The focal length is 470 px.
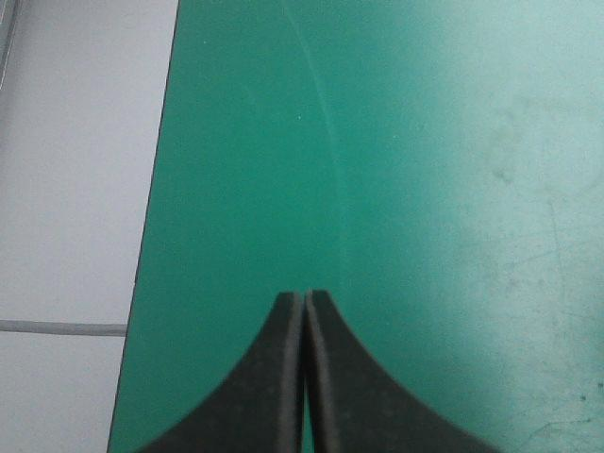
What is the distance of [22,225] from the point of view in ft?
1.668

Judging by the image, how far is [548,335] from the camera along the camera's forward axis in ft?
1.040

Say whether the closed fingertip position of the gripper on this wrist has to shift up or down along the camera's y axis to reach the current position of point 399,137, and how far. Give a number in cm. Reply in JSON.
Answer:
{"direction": "up", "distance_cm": 8.7}

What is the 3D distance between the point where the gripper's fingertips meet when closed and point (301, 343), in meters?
0.025

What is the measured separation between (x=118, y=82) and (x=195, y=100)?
0.110 m

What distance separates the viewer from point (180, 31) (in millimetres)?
523

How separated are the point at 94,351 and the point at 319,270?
0.737 feet

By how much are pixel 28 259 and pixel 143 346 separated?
0.176 meters

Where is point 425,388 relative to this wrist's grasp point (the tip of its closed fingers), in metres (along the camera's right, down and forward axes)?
(0.088, 0.099, 0.212)

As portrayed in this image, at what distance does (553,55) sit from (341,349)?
377 millimetres

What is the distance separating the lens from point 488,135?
372 millimetres

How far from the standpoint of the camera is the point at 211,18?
514 millimetres

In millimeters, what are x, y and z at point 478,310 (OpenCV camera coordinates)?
(129, 77, 335)

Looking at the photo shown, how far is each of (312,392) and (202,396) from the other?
0.327 metres

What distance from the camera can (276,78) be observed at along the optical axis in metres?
0.459

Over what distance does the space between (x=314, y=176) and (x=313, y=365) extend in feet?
1.079

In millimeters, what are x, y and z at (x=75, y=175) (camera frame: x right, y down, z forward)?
(-240, -30, 506)

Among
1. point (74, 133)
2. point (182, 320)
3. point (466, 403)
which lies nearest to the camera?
point (466, 403)

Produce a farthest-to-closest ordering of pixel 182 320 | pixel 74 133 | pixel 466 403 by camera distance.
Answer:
pixel 74 133
pixel 182 320
pixel 466 403

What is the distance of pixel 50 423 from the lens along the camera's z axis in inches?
16.63

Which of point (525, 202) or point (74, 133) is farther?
point (74, 133)

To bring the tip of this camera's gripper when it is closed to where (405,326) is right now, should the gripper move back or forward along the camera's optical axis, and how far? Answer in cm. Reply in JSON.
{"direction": "forward", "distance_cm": 22.8}

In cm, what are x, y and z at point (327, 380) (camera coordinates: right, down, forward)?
(0.5, 2.9, 7.7)

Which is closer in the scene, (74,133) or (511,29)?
(511,29)

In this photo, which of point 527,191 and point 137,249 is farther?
point 137,249

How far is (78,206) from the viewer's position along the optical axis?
0.491m

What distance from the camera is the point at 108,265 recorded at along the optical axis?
17.98 inches
